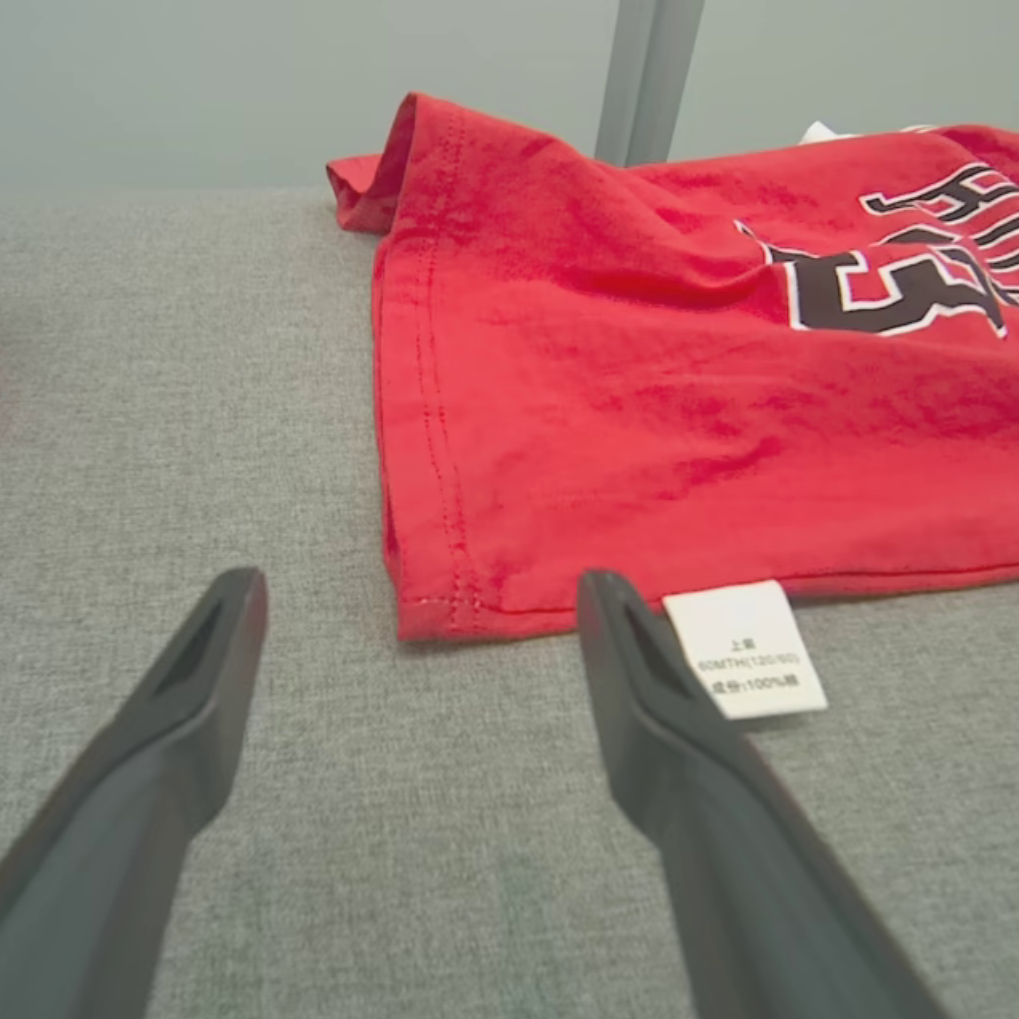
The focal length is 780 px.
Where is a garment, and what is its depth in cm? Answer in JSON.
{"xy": [864, 362], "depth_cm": 21.3}
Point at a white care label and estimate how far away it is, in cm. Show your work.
Pixel: (736, 622)
Edge pixels: (719, 588), (769, 714)
Size in the image = sqrt((769 - 719)^2 + (714 - 588)^2) = 136 px
Actual size ≈ 2.9 cm
Distance from the camera = focal length * actual size / size in the image = 780 * 2.9 / 136 = 16.6 cm
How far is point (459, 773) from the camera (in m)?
0.153
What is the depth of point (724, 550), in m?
0.186
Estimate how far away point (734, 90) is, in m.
0.669
